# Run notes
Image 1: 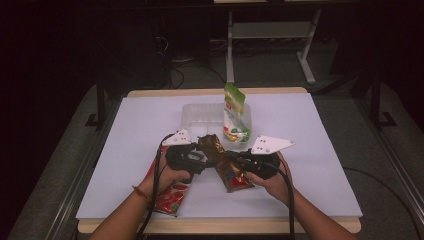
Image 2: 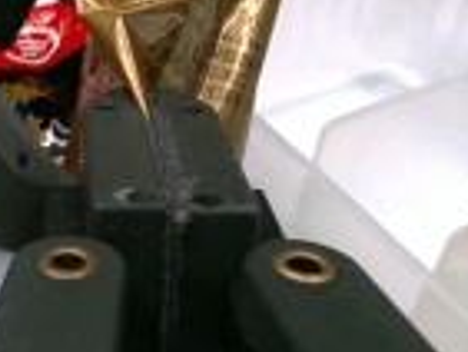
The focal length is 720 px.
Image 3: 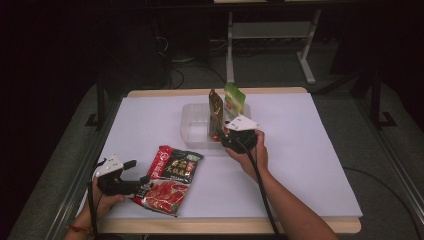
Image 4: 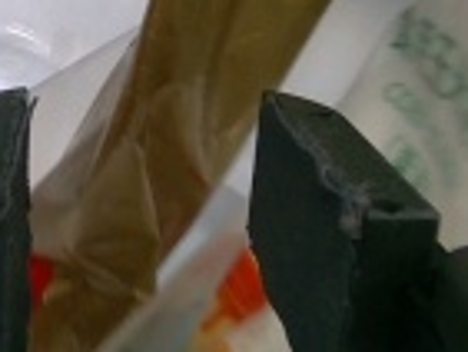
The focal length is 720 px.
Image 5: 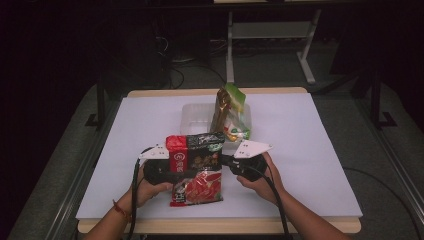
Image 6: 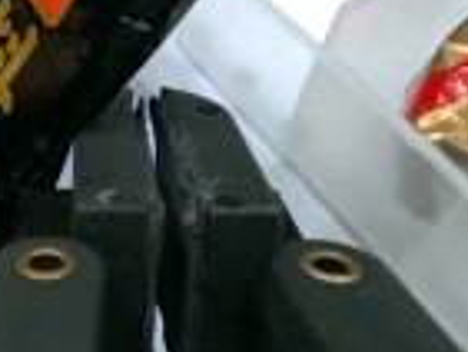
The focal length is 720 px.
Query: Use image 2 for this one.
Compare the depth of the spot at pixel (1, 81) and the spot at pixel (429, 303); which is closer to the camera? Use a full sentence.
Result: Of the spot at pixel (429, 303) and the spot at pixel (1, 81), the one nearer the lens is the spot at pixel (429, 303).
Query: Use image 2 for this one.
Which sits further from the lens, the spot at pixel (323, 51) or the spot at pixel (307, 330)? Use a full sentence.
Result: Of the spot at pixel (307, 330) and the spot at pixel (323, 51), the one with the larger depth is the spot at pixel (323, 51).
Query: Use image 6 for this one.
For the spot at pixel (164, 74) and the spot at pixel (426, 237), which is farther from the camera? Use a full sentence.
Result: Looking at the spot at pixel (164, 74) and the spot at pixel (426, 237), the one further back is the spot at pixel (164, 74).
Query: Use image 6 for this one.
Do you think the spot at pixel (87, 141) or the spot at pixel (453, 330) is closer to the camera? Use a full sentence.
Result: Comparing how far the spot at pixel (87, 141) and the spot at pixel (453, 330) are from the camera, the nearer is the spot at pixel (87, 141).
